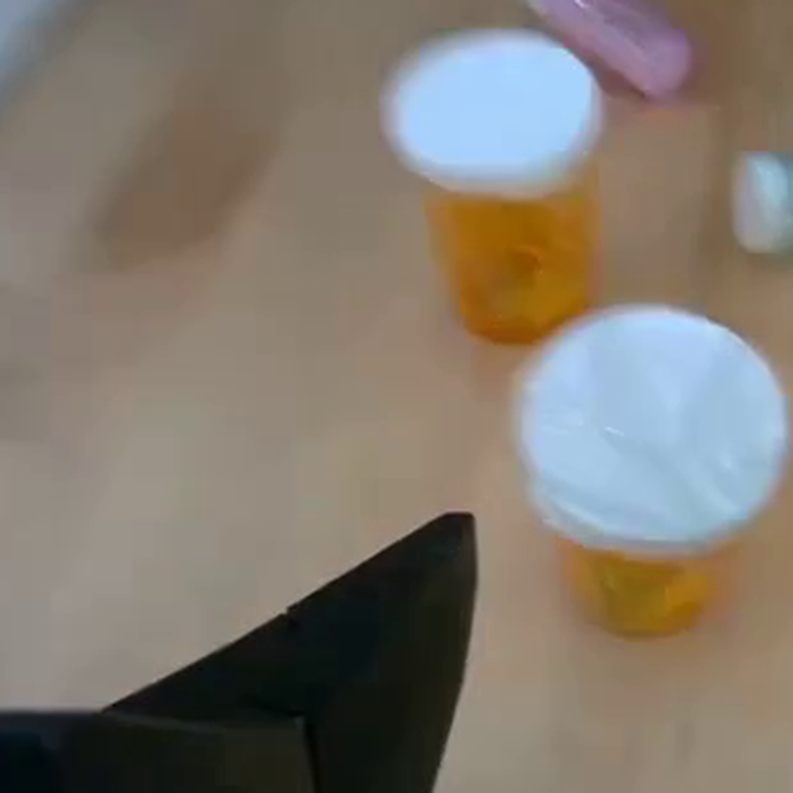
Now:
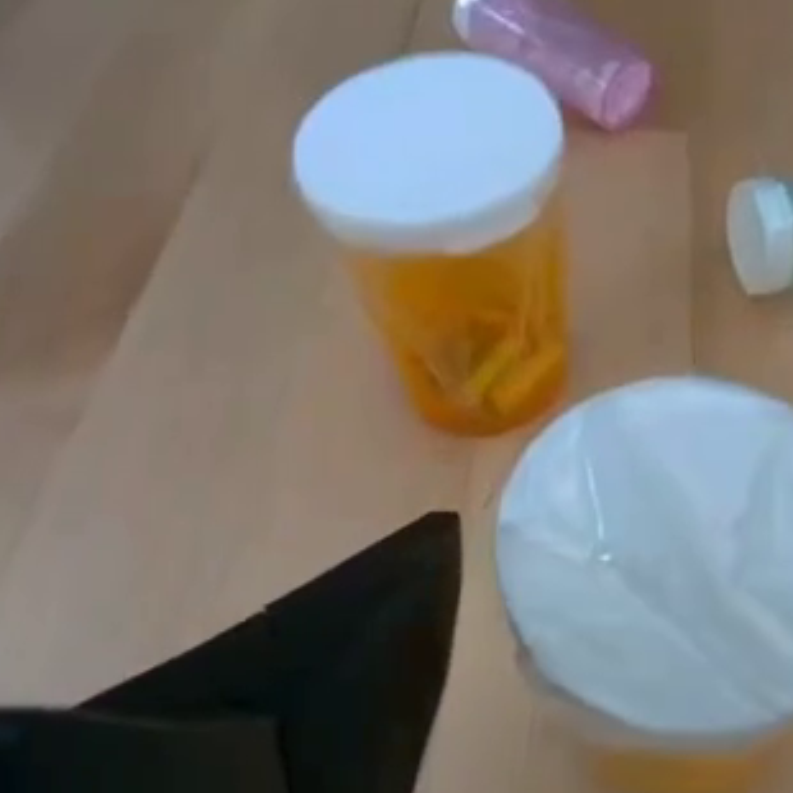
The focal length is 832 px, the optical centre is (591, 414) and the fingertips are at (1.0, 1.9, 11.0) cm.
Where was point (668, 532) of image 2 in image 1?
[640, 413]
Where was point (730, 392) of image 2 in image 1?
[702, 325]
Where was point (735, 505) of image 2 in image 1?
[688, 402]
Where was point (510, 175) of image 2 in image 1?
[555, 141]
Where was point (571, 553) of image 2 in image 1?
[572, 420]
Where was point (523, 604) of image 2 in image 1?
[536, 448]
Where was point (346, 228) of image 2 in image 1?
[425, 169]
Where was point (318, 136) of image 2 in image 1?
[412, 99]
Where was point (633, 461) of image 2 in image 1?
[622, 366]
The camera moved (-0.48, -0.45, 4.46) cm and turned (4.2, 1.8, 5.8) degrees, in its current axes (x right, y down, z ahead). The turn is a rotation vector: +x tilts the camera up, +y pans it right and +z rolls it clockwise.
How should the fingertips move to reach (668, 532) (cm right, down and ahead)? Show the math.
In image 1: (640, 413)
Lens distortion: small
Corrected for the turn = (640, 413) rotated by (-4.2, -1.8, -5.8) degrees = (617, 470)
Parallax in y = 470 − 532 = -62 px
Pixels from centre = 470 − 414 = 56 px
Depth = (focal length × move down − pixels from centre × move ahead) / parallax = (832 × (-0.45) − 56 × 4.46) / (-62) = (-374.4 − 249.76) / (-62) = -624.16 / (-62) = 10.1 cm
Right of the camera = (x − centre x) × depth / focal length = (668 − 591) × 10.1 / 832 = 0.9 cm
Down from the camera = (y − centre y) × depth / focal length = (532 − 414) × 10.1 / 832 = 1.4 cm
From the fingertips = (right, down, depth) − fingertips = (0.9, 1.4, 10.1) − (1.0, 1.9, 11.0) = (-0.1, -0.5, -0.9) cm
Between the fingers? yes
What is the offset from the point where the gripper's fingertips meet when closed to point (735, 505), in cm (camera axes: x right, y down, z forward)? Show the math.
In image 1: (688, 402)
Lens distortion: small
Corrected for the turn = (688, 402) rotated by (-4.2, -1.8, -5.8) degrees = (663, 454)
Parallax in x = 663 − 735 = -72 px
Pixels from centre = 663 − 591 = 72 px
Depth = (focal length × move right − pixels from centre × move ahead) / parallax = (832 × (-0.48) − 72 × 4.46) / (-72) = (-399.36 − 321.12) / (-72) = -720.48 / (-72) = 10.0 cm
Right of the camera = (x − centre x) × depth / focal length = (735 − 591) × 10.0 / 832 = 1.7 cm
Down from the camera = (y − centre y) × depth / focal length = (505 − 414) × 10.0 / 832 = 1.1 cm
From the fingertips = (right, down, depth) − fingertips = (1.7, 1.1, 10.0) − (1.0, 1.9, 11.0) = (0.7, -0.8, -1.0) cm
Between the fingers? maybe
